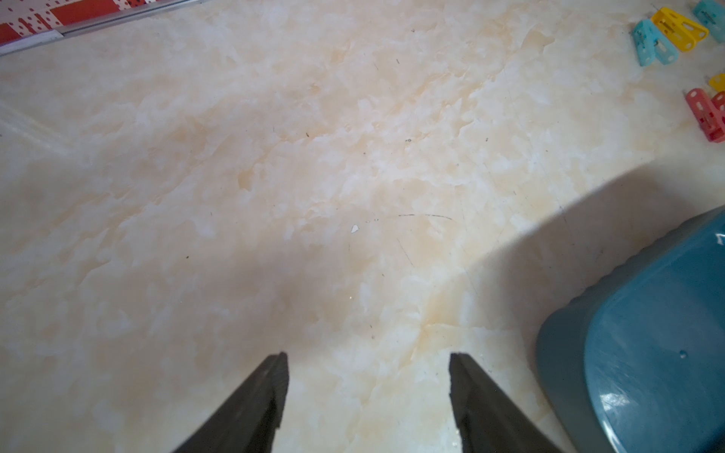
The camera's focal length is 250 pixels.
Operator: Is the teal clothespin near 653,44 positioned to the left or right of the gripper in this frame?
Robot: right
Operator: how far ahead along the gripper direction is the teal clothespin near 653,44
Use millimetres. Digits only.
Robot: 272
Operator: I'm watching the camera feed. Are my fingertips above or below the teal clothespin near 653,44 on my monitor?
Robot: below
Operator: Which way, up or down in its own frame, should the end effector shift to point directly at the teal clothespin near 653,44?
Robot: up
